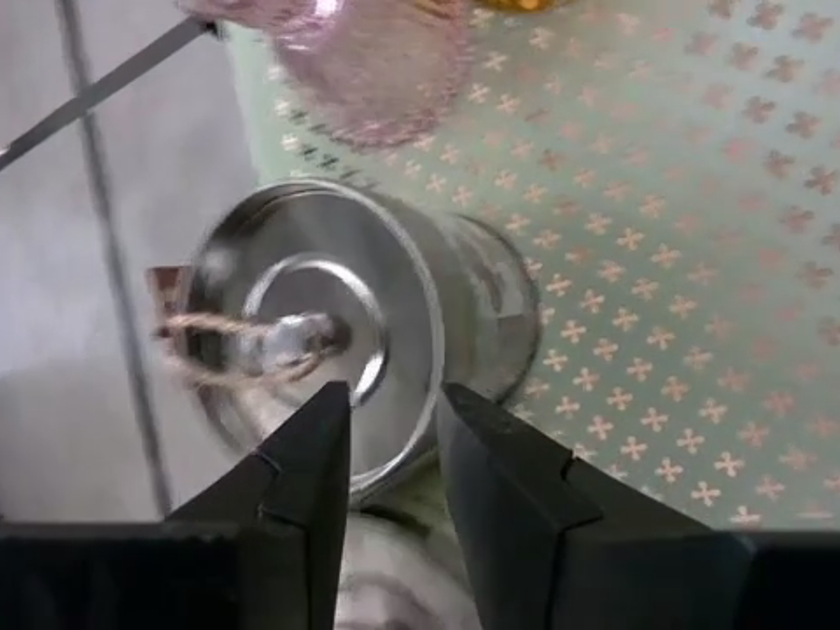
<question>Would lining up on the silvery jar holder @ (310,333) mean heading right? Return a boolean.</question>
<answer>False</answer>
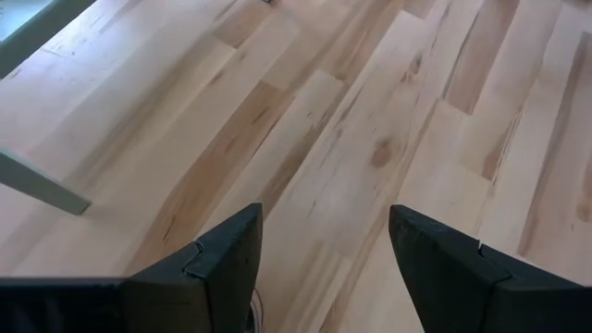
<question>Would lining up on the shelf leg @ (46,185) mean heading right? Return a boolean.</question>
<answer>False</answer>
